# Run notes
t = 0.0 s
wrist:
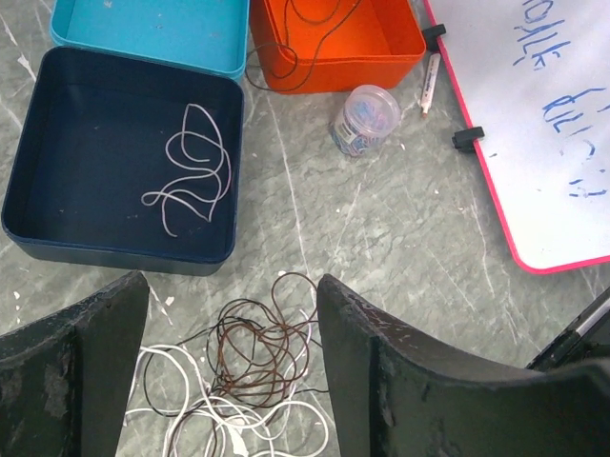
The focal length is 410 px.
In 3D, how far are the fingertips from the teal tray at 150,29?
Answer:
41 centimeters.
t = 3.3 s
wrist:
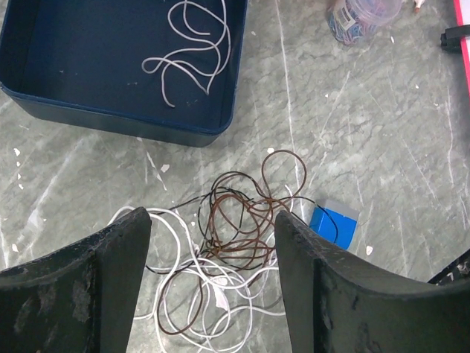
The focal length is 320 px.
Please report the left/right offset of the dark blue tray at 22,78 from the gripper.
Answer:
17 centimeters to the left.
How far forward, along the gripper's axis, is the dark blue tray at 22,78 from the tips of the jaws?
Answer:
16 centimeters.
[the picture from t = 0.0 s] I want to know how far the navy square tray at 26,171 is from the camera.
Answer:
35 centimeters.
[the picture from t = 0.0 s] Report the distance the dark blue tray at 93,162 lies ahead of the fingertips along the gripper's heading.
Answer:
22 centimeters.
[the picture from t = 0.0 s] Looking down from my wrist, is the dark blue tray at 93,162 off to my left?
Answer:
Yes.
